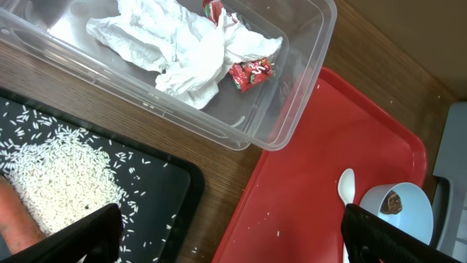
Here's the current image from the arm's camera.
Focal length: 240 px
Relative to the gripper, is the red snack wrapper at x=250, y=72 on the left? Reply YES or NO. NO
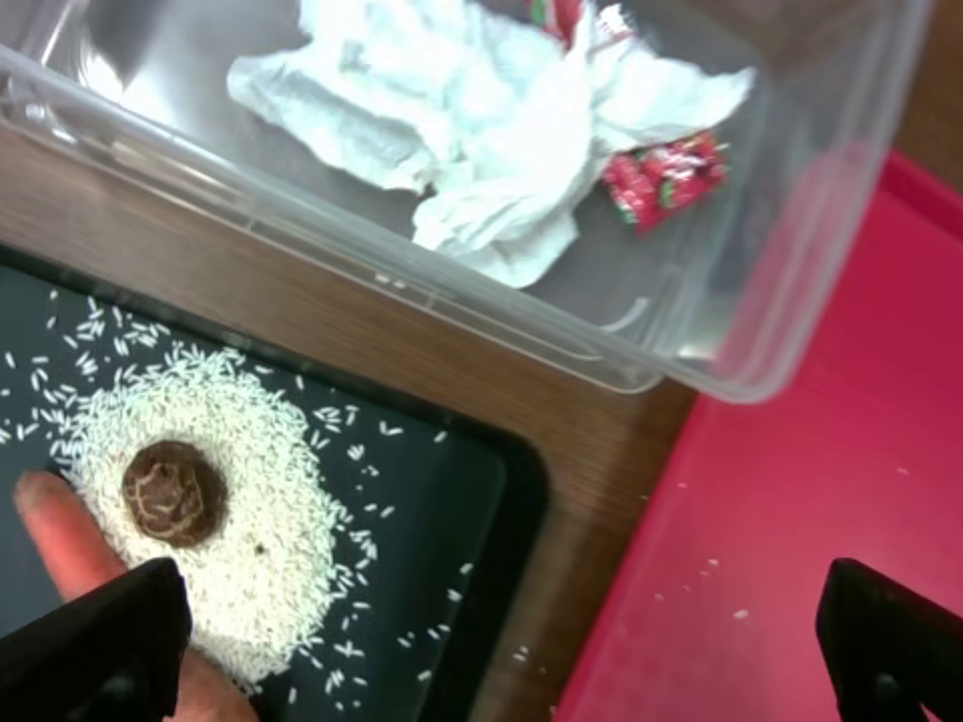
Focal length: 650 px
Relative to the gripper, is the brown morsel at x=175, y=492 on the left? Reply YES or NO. YES
